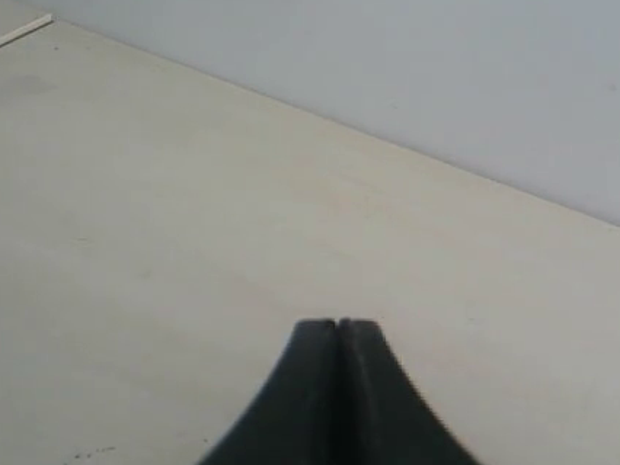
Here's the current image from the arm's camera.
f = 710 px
Depth of the spot at (208,170) from the viewer in centimetres?
58.2

What is the depth value of the spot at (141,441) in centimetres?
36.6

Find the depth of the spot at (89,193). (in centimetres)
51.7

Between the spot at (89,193) and the spot at (141,441), what's the distance in centimetres?
21.2

Find the depth of the spot at (352,114). (in centimetres)
70.7

